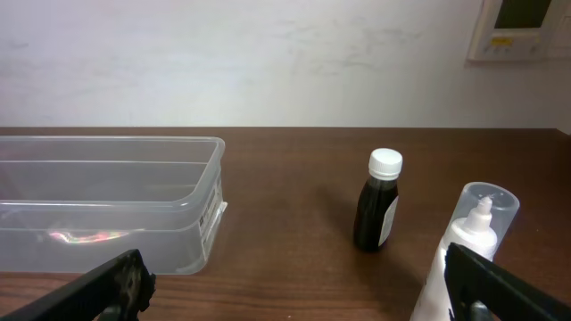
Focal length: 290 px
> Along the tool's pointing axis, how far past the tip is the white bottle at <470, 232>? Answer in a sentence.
In the gripper's forward direction, the gap from the tips to the white bottle at <470, 232> measures 68 mm.
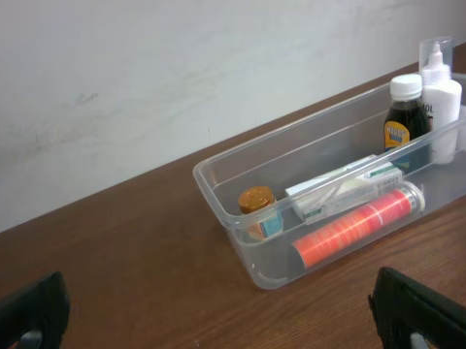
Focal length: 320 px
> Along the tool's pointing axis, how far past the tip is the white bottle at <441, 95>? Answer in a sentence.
In the gripper's forward direction, the gap from the tips to the white bottle at <441, 95> measures 276 mm.
